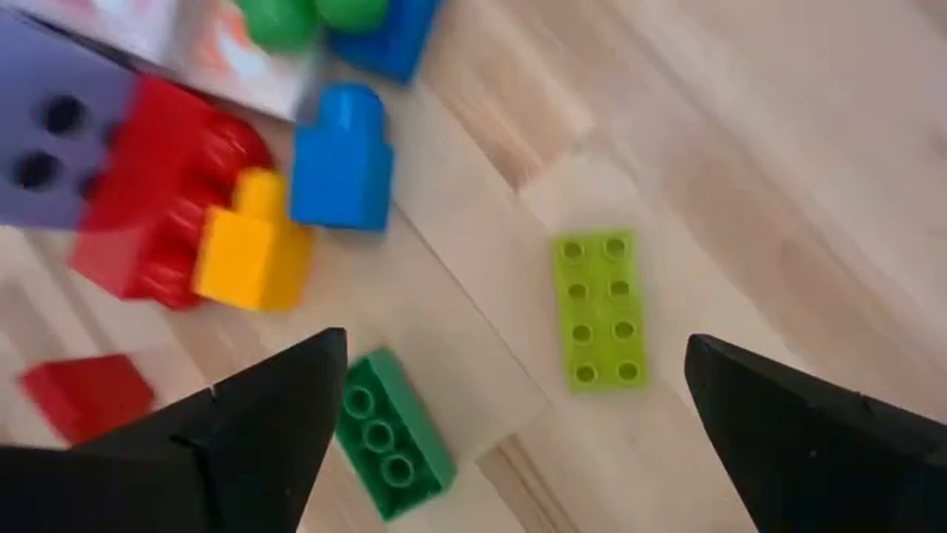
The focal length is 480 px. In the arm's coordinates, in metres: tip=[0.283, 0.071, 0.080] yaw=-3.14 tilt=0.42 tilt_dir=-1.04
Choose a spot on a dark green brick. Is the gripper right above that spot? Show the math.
Dark green brick: pixel (388, 437)
Where the gripper would land: (550, 313)
Offset right in the image ~ -0.064 m
Offset up in the image ~ -0.051 m
Image right, in the arm's axes = (cos(yaw), sin(yaw)) = (cos(-3.14), sin(-3.14)) = (-1.000, -0.002)
Image up, in the arm's axes = (-sin(yaw), cos(yaw)) = (0.002, -1.000)
Move = offset right * image right + offset up * image up = -0.064 * (-1.000, -0.002) + (-0.051) * (0.002, -1.000) = (0.064, 0.051) m
Goal = tip + move = (0.283, 0.071) + (0.064, 0.051) = (0.347, 0.122) m
Length of the move = sqrt(0.064**2 + 0.051**2) = 0.082 m
Lined up (within 0.02 m)? 0.082 >= 0.02, so no
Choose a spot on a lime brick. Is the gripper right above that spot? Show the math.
Lime brick: pixel (601, 308)
Where the gripper would land: (550, 313)
Offset right in the image ~ 0.021 m
Offset up in the image ~ 0.003 m
Image right, in the arm's axes = (cos(yaw), sin(yaw)) = (cos(-3.14), sin(-3.14)) = (-1.000, -0.002)
Image up, in the arm's axes = (-sin(yaw), cos(yaw)) = (0.002, -1.000)
Move = offset right * image right + offset up * image up = 0.021 * (-1.000, -0.002) + 0.003 * (0.002, -1.000) = (-0.021, -0.003) m
Goal = tip + move = (0.283, 0.071) + (-0.021, -0.003) = (0.262, 0.068) m
Length of the move = sqrt((-0.021)**2 + (-0.003)**2) = 0.021 m
Lined up (within 0.02 m)? 0.021 >= 0.02, so no
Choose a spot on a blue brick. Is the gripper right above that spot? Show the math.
Blue brick: pixel (341, 157)
Where the gripper would land: (550, 313)
Offset right in the image ~ -0.079 m
Offset up in the image ~ 0.062 m
Image right, in the arm's axes = (cos(yaw), sin(yaw)) = (cos(-3.14), sin(-3.14)) = (-1.000, -0.002)
Image up, in the arm's axes = (-sin(yaw), cos(yaw)) = (0.002, -1.000)
Move = offset right * image right + offset up * image up = -0.079 * (-1.000, -0.002) + 0.062 * (0.002, -1.000) = (0.079, -0.062) m
Goal = tip + move = (0.283, 0.071) + (0.079, -0.062) = (0.362, 0.009) m
Length of the move = sqrt(0.079**2 + (-0.062)**2) = 0.100 m
Lined up (within 0.02 m)? 0.100 >= 0.02, so no
